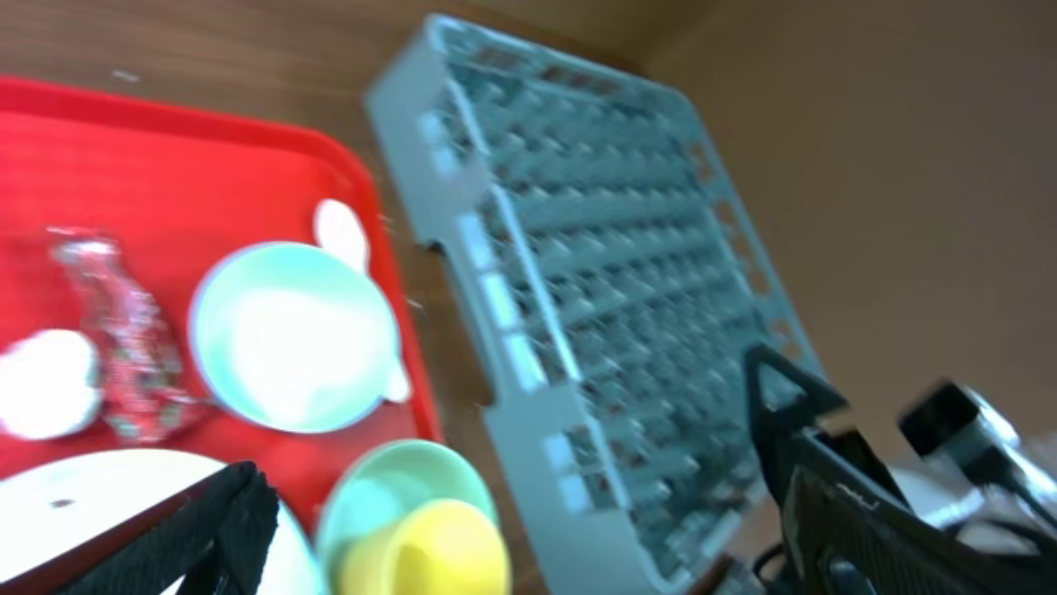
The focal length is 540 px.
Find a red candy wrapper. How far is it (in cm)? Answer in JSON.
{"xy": [149, 407], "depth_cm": 27.8}
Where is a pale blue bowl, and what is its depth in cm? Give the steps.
Location: (281, 265)
Edges: (190, 337), (398, 337)
Size in pixels = 398 - 190 = 208 px
Actual size ~ 11.8 cm
Depth = focal length * actual size / size in pixels = 540 * 11.8 / 208 = 30.6 cm
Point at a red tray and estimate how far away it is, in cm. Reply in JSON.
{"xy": [200, 182], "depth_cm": 36.1}
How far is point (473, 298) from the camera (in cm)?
44.0
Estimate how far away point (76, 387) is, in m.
0.251
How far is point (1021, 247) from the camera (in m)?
0.693
